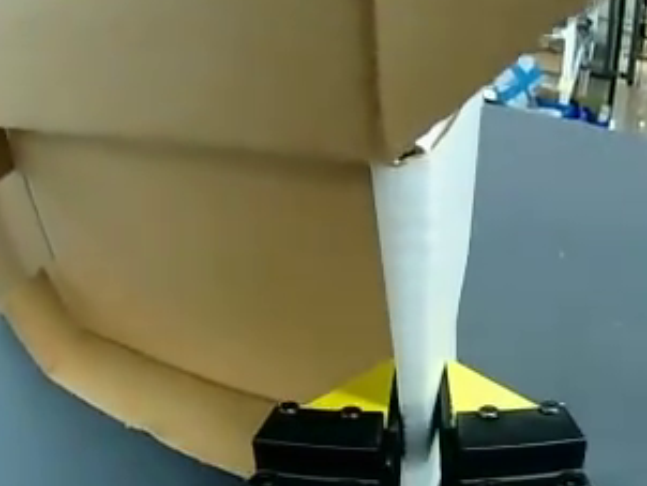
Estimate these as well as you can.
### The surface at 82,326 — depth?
19.1 centimeters

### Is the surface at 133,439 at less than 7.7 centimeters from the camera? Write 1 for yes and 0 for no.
0

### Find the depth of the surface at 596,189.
32.1 centimeters

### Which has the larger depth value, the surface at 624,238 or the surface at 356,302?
the surface at 624,238

